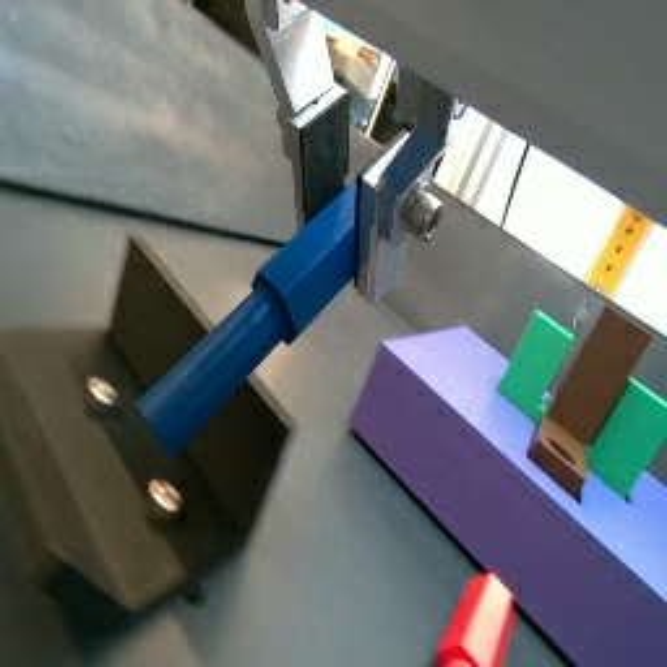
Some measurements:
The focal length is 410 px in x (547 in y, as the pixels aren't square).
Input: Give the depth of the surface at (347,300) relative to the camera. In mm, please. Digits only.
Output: 512
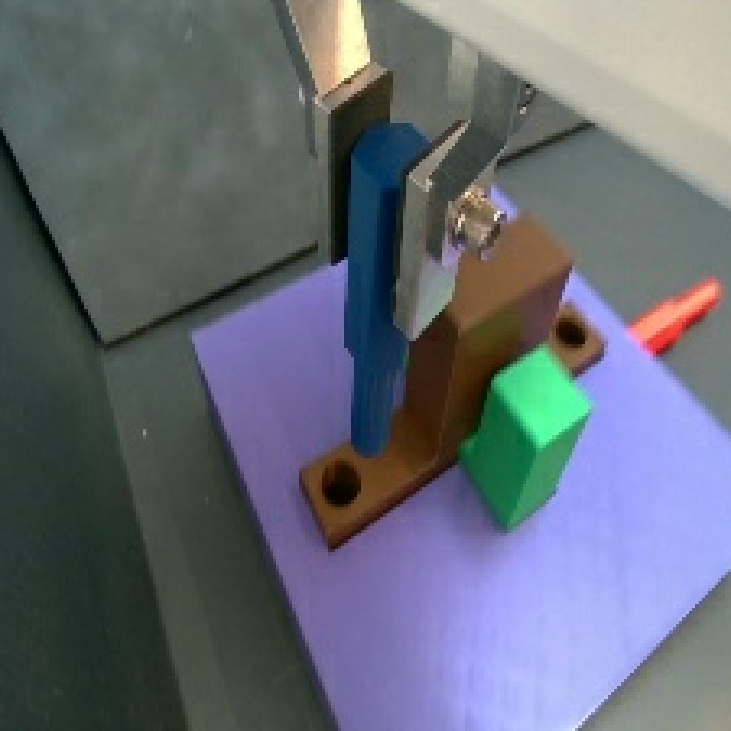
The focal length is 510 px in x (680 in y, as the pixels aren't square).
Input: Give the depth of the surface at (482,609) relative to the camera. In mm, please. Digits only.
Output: 221
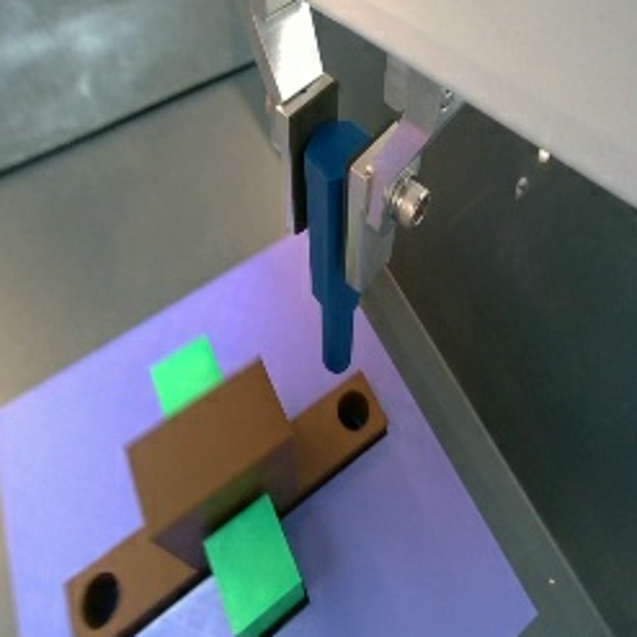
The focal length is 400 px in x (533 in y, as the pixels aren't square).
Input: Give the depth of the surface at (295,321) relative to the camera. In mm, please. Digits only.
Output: 271
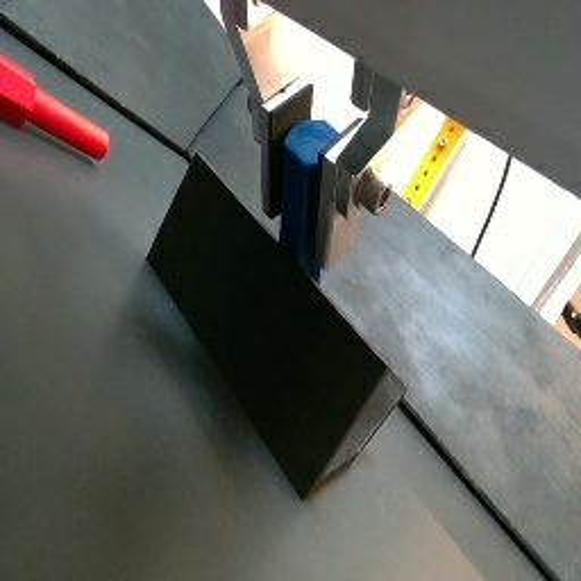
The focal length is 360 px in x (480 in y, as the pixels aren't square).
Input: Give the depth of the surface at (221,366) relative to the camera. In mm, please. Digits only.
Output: 153
